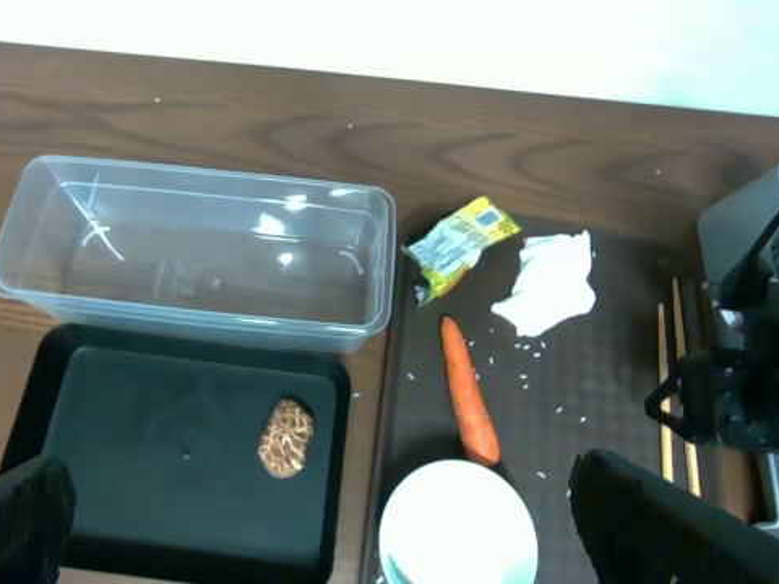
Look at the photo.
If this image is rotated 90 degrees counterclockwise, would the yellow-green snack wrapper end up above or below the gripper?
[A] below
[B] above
[B]
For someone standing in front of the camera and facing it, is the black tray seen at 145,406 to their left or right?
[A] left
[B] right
[B]
